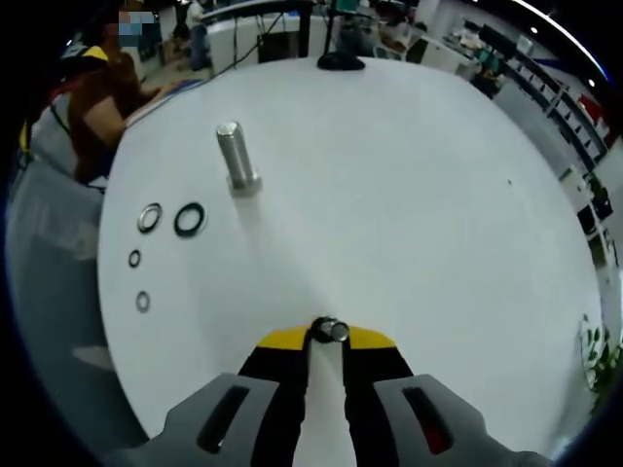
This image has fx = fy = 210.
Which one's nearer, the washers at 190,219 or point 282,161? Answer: the washers at 190,219
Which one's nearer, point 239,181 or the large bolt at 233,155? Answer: the large bolt at 233,155
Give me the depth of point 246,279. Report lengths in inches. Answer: 5.6 inches
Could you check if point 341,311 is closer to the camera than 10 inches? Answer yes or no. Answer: yes
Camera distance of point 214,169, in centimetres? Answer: 18.4 centimetres
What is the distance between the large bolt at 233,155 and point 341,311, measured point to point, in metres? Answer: 0.137 metres
